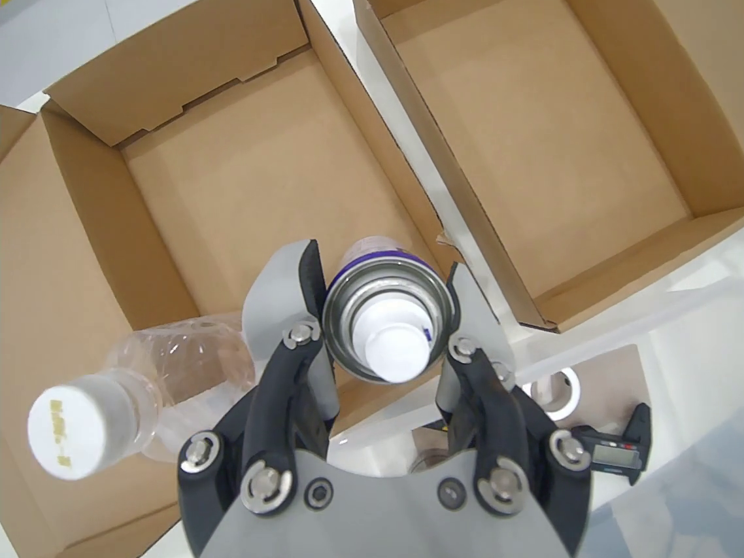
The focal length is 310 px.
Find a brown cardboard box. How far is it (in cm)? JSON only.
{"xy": [608, 101], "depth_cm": 28.8}
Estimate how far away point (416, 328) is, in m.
0.09
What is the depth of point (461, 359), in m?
0.09
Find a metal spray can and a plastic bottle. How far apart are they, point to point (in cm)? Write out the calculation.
Metal spray can: pixel (388, 314), depth: about 9.6 cm
Plastic bottle: pixel (167, 384), depth: about 11.5 cm
Gap across the image: about 9.0 cm
Depth gap = 11.5 - 9.6 = 1.9 cm
Total distance = sqrt(gap across the image^2 + depth gap^2) = sqrt(9.0^2 + 1.9^2) = 9.2 cm
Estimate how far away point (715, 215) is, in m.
0.25
